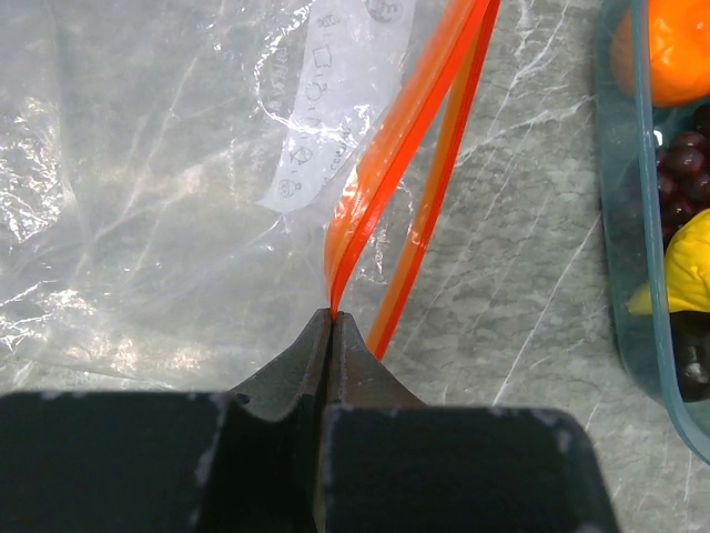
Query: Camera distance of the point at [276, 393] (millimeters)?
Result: 79 mm
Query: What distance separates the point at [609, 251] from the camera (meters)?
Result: 0.308 m
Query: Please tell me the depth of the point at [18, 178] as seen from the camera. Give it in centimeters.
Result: 25.9 cm
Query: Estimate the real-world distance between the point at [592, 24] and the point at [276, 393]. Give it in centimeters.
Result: 35.6 cm
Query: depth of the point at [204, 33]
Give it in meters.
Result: 0.271 m
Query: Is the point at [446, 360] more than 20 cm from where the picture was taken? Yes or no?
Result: Yes
